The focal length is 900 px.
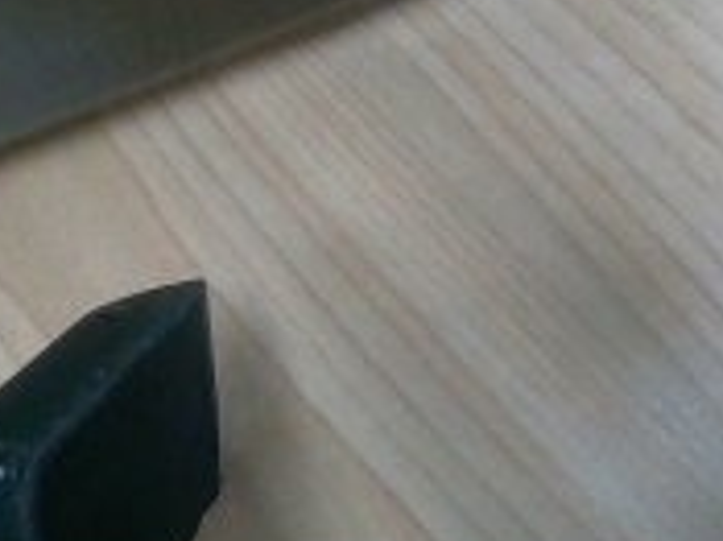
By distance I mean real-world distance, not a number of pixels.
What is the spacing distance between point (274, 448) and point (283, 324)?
0.052 ft

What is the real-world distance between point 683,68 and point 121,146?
0.261 feet

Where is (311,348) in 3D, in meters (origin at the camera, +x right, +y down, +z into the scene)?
(-0.006, 0.010, 0.110)

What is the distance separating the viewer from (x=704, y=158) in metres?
0.12

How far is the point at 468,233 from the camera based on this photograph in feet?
0.38

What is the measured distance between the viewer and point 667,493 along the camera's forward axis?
3.77 inches

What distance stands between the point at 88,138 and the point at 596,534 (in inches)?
3.39

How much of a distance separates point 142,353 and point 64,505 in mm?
15

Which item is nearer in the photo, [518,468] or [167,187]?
[518,468]

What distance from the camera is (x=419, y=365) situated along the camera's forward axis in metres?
0.11

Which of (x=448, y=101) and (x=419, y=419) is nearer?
(x=419, y=419)

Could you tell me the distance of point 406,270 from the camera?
114mm

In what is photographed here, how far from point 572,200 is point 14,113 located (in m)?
0.08

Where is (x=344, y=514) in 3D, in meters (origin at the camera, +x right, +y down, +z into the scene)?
(-0.002, 0.027, 0.099)

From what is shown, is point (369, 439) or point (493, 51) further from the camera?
point (493, 51)

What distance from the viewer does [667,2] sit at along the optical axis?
0.431ft

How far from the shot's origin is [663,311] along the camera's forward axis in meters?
0.11

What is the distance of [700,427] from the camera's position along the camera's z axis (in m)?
0.10

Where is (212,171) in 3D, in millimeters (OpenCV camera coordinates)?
(-19, -13, 125)

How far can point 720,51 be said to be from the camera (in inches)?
4.95
